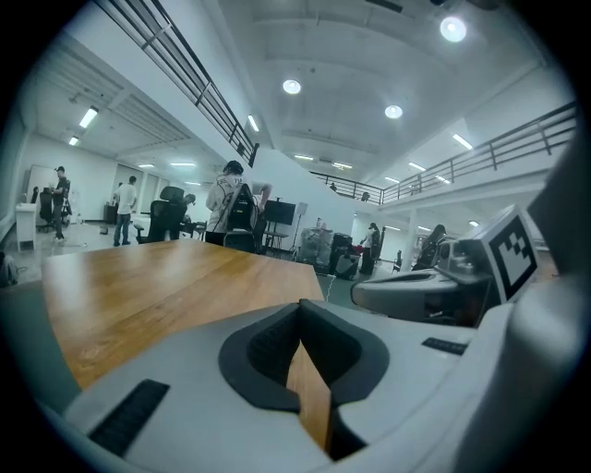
How far away from the viewer does the surface at (414, 228) sit, in centimeters? Round it. Number only. -> 327
Let me know whether the tabletop at (277, 283) is farther from the camera than 30 centimeters. -> yes
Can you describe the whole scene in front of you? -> I'm looking through a wide, round view at a large white room with a high ceiling, bright lights and railings along an upper level. A bare wooden table is in front of me, and several people are standing around the room beyond it. My grey gripper with dark jaws fills the bottom of the view, and a similar-looking device with a black-and-white marker is at the right.
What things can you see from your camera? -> I can see a wooden table, several people, a dark backpack, a screen on a stand, railings, ceiling lights, and a gripper-like device with a black-and-white marker.
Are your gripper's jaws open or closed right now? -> My gripper's dark jaws look partly open, with a gap between them and their tips close together.
Can you measure the surface at (309, 111) to the tabletop at (277, 283), in centimeters? Round it. Number only. -> 561
